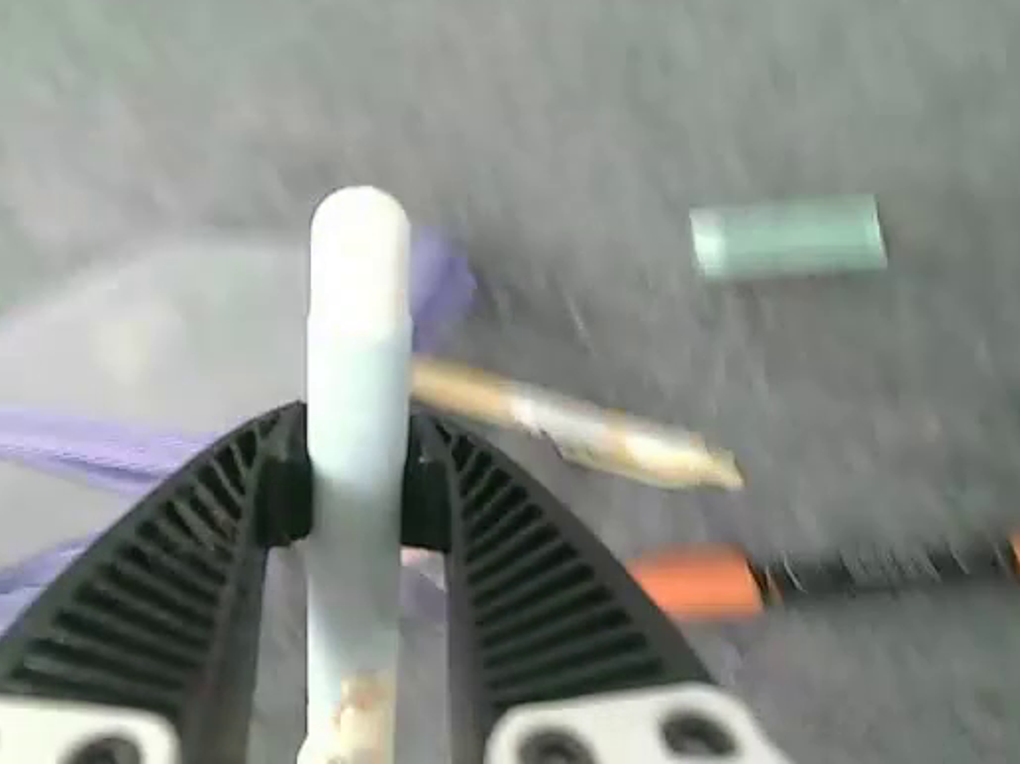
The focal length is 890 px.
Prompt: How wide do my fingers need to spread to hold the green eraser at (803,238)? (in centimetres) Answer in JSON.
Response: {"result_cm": 2.8}

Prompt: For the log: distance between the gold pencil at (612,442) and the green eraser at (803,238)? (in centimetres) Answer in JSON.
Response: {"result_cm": 10.4}

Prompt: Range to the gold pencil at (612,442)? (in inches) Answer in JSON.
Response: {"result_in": 12.1}

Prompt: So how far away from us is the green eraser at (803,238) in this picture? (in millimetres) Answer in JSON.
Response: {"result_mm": 327}

